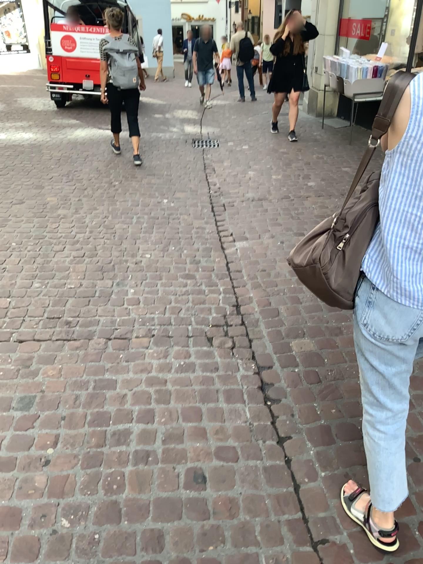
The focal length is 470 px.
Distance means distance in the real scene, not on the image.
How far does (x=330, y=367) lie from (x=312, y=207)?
7.48 ft

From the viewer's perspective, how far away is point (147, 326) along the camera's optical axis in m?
2.59

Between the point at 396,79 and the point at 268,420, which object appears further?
the point at 268,420

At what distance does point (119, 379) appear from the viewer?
7.17 ft

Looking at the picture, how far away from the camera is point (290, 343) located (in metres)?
2.47

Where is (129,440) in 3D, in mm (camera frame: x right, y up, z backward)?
(-321, -655, -1864)

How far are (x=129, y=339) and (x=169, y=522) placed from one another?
1.07 metres

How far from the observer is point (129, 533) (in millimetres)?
1521

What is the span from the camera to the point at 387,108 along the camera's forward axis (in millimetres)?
995

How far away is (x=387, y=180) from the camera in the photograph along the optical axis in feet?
3.36

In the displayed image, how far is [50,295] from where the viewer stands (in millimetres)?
2838

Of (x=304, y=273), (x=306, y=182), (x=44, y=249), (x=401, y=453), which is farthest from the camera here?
(x=306, y=182)

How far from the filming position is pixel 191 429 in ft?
6.35

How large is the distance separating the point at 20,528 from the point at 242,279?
1.95 metres

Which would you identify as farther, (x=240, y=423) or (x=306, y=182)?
(x=306, y=182)

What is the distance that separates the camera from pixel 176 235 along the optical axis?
3.73 metres

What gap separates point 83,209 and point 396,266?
3.48 m

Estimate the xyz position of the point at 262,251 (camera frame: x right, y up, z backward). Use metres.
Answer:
(0.38, 0.18, -3.49)

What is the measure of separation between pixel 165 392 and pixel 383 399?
42.9 inches

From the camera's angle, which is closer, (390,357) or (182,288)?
(390,357)

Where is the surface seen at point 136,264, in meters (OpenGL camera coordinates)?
(-0.51, 0.08, -3.26)

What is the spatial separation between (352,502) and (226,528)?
421 millimetres

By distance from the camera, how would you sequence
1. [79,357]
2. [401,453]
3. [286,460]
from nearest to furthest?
[401,453], [286,460], [79,357]
